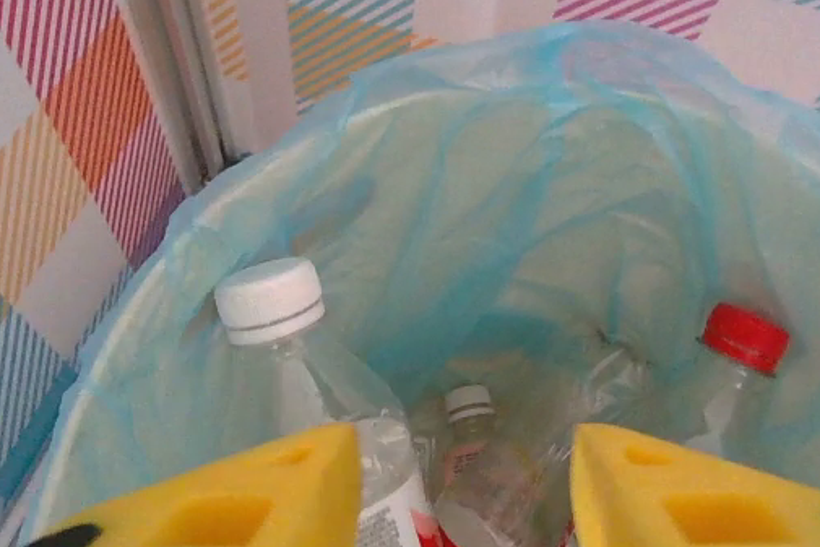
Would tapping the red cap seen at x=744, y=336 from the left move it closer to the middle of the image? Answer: no
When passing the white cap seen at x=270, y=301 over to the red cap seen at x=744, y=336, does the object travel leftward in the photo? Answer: no
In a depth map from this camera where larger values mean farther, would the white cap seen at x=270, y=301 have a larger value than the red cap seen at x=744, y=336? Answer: no
